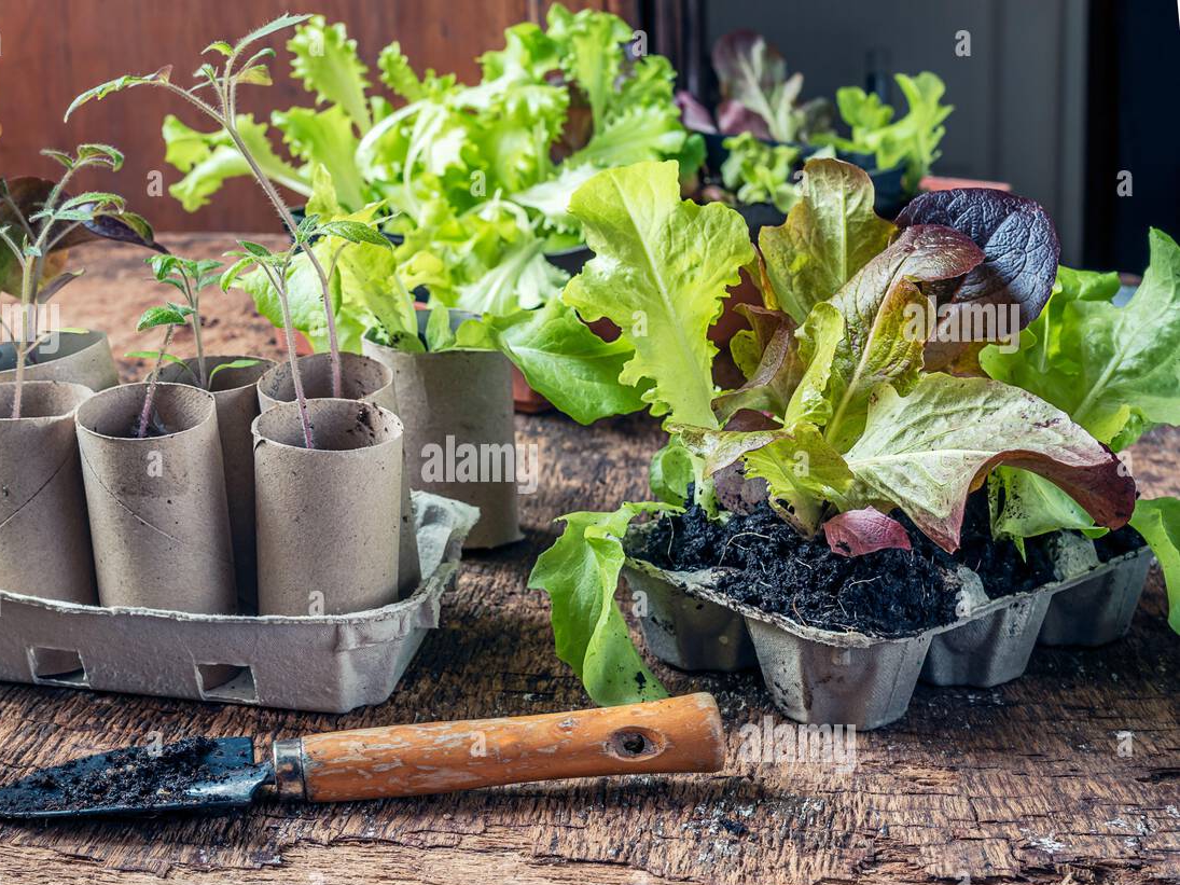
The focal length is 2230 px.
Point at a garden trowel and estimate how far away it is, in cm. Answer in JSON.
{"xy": [372, 761], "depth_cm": 61.8}
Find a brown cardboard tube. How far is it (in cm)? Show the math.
Location: (236, 453)
Opposite edges: (225, 358), (253, 613)
Apparent span = √((253 - 225)² + (613 - 358)²) = 257 px
True span ≈ 8.0 cm
Distance from the camera = focal length · true span / apparent span = 2230 · 8.0 / 257 = 69.4 cm
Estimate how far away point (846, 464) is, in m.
0.624
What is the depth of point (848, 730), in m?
0.649
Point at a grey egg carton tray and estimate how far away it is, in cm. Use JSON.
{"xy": [183, 639], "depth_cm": 66.2}
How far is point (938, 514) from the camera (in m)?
0.596
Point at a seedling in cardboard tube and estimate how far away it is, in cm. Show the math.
Location: (225, 115)
Opposite edges: (204, 52), (338, 392)
Apparent span = √((338 - 204)² + (392 - 52)²) = 365 px
True span ≈ 10.3 cm
Distance from the camera = focal length · true span / apparent span = 2230 · 10.3 / 365 = 62.9 cm
